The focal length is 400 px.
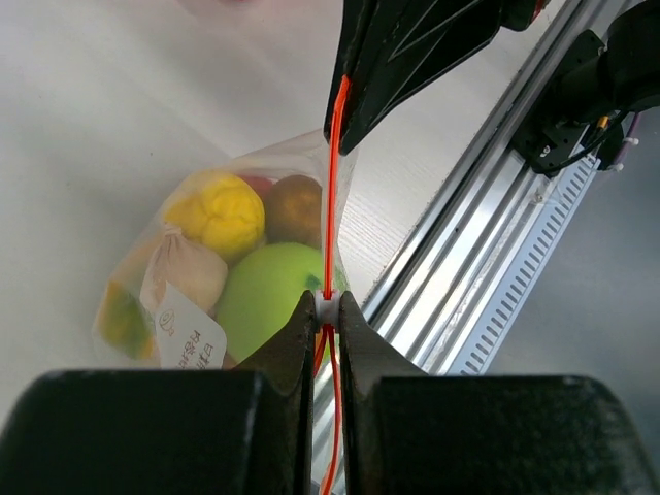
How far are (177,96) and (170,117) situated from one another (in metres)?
0.02

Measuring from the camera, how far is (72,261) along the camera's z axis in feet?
1.06

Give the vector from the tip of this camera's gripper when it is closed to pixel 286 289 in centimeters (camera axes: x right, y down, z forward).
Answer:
(-2.4, 0.3, 7.2)

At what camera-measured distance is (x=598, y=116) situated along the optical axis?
0.46 metres

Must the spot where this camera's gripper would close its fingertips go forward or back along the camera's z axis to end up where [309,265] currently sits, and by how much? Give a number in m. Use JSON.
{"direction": "forward", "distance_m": 0.085}

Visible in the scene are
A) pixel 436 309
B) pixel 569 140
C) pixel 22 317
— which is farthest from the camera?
pixel 569 140

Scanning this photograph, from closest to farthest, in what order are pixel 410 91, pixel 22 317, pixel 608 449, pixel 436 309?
pixel 608 449 → pixel 410 91 → pixel 22 317 → pixel 436 309

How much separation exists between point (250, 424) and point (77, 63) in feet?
1.33

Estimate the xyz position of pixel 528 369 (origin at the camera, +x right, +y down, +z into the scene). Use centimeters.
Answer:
(21.8, 13.3, 44.8)

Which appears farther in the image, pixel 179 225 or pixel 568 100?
pixel 568 100

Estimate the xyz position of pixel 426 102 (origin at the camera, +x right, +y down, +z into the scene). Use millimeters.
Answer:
(100, -160, 434)

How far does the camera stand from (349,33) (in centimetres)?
14.3

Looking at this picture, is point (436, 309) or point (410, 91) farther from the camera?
point (436, 309)

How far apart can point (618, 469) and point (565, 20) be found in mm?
635

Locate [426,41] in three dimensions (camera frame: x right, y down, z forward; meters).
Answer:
(0.034, -0.077, 0.148)

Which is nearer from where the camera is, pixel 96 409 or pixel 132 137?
pixel 96 409

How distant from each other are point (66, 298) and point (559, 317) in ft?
1.64

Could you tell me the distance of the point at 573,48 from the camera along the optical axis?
49.8 centimetres

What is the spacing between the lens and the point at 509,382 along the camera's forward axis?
33 mm

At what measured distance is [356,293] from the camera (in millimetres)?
394

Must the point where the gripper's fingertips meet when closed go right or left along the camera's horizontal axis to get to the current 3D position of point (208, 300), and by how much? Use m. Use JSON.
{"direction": "left", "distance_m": 0.064}

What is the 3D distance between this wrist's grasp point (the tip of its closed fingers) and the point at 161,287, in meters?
0.11

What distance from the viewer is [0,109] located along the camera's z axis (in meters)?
0.32

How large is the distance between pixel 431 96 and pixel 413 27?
324mm

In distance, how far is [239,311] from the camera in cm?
21.7

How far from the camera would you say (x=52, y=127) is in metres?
0.33

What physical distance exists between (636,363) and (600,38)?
0.42 metres
